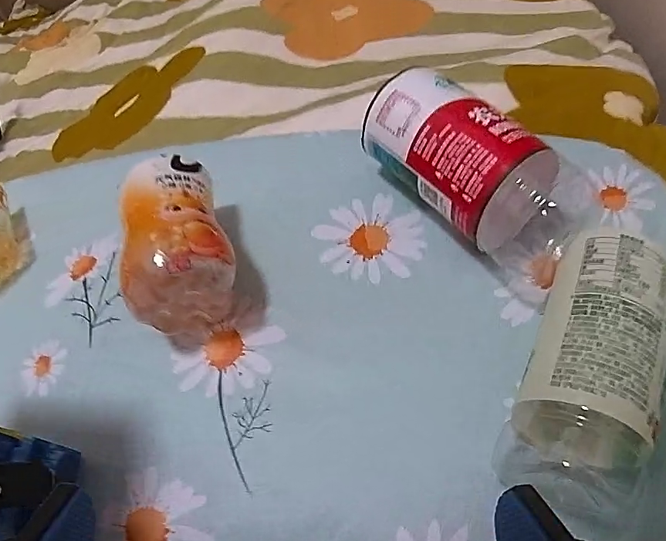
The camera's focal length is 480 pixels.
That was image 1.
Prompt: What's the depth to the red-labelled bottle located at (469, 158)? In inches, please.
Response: 8.3

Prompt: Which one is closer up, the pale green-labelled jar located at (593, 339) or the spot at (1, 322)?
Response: pale green-labelled jar located at (593, 339)

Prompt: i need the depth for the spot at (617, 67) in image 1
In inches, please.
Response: 18.8

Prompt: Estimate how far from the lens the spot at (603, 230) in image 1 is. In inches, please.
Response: 7.1

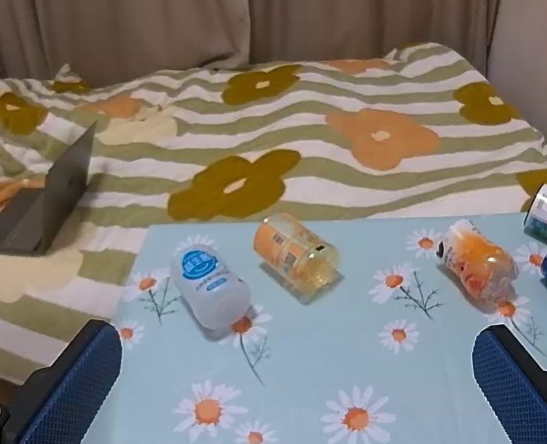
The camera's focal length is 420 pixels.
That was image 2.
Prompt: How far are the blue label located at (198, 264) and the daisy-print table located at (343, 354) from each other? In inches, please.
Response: 6.7

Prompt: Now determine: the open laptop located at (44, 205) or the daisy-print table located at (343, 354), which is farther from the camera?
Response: open laptop

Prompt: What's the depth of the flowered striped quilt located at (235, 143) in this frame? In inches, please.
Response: 42.2

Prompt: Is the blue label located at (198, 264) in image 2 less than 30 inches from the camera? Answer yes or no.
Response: Yes

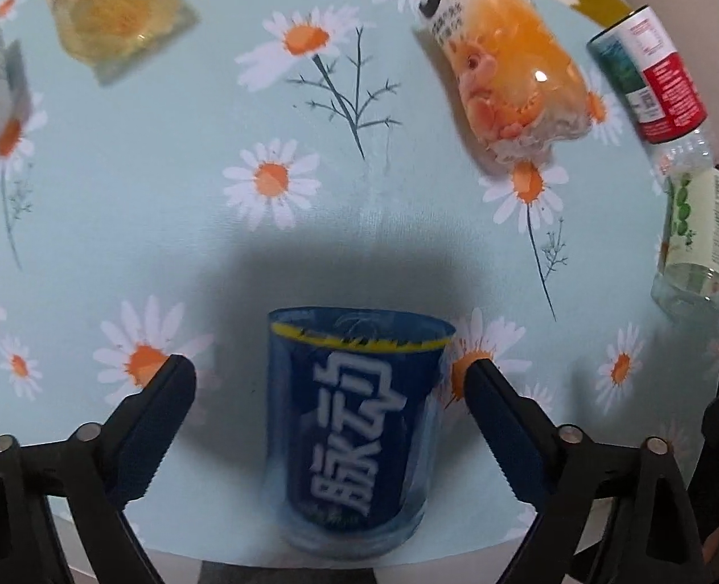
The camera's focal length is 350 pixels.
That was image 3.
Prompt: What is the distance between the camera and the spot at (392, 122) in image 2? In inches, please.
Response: 42.6

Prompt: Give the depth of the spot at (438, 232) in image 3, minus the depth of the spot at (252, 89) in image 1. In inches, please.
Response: -19.0

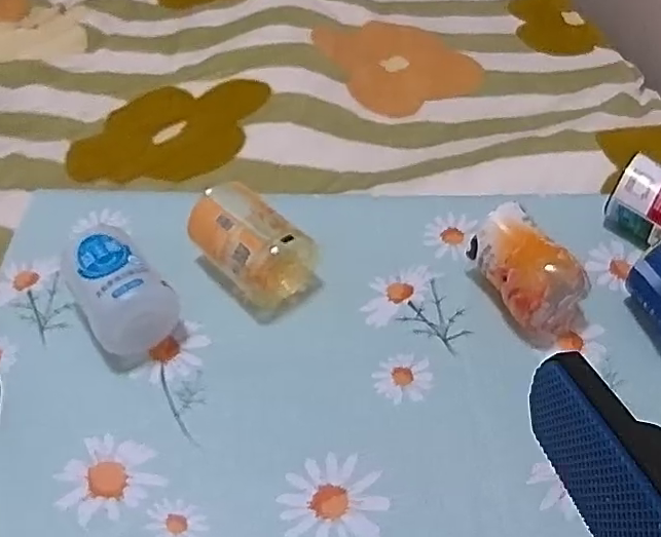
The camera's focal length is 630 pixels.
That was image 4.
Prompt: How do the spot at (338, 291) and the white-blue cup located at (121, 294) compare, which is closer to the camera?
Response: white-blue cup located at (121, 294)

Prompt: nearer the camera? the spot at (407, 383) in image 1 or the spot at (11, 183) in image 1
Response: spot at (407, 383) in image 1

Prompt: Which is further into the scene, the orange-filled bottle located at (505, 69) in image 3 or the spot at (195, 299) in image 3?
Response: spot at (195, 299) in image 3

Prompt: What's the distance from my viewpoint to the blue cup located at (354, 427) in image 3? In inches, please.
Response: 3.7

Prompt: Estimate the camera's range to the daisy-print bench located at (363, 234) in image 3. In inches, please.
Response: 5.9

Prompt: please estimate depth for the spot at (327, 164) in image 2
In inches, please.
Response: 36.1

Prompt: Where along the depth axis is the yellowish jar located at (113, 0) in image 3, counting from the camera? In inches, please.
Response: 3.0

